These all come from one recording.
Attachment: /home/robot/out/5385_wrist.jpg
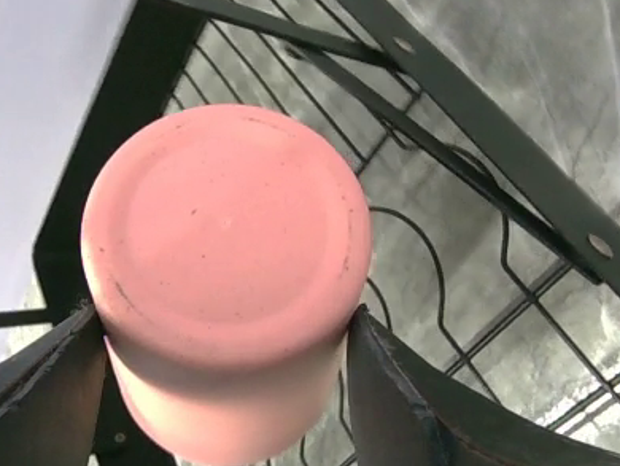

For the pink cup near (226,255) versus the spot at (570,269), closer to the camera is the pink cup near (226,255).
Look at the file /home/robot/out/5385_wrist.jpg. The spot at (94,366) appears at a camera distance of 13.6 cm.
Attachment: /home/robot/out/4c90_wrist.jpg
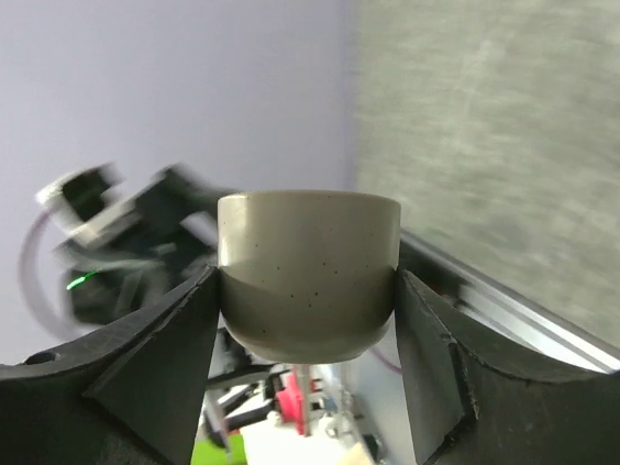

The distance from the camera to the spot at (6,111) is 69.0 cm.
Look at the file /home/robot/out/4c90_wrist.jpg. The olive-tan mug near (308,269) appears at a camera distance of 12.4 cm.
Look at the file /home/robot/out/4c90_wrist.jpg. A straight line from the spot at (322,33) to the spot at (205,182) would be 35.7 cm long.
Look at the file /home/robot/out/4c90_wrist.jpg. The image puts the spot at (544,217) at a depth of 42.2 cm.
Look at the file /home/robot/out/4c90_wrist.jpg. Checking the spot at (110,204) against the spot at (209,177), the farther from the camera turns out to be the spot at (209,177).
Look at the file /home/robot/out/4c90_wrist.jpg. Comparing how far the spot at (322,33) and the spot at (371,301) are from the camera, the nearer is the spot at (371,301).
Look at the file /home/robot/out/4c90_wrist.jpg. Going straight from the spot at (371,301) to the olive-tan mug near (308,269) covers 2.3 cm.
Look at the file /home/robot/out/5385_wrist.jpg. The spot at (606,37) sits 23.1 cm from the camera.
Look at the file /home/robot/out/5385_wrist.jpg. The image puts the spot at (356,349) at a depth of 13.6 cm.
